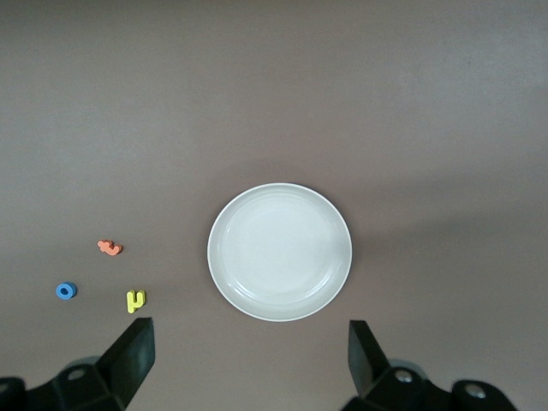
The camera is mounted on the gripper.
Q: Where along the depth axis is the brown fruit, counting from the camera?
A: No brown fruit in this image.
